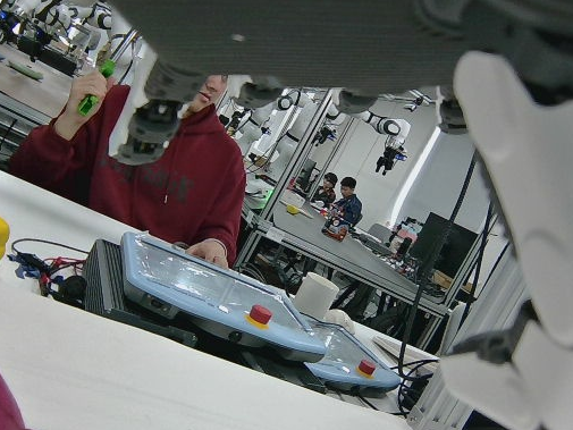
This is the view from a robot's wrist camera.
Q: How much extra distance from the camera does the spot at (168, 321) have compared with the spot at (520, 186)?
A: 56.2 cm.
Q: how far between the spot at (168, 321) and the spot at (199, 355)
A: 10.3 cm.
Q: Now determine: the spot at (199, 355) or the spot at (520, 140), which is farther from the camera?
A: The spot at (199, 355).
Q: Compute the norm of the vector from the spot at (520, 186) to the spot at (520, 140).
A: 0.7 cm.
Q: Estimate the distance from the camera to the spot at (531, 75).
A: 7.5 cm.
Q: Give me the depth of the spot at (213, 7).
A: 8.3 cm.
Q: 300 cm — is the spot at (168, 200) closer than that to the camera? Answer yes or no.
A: Yes.
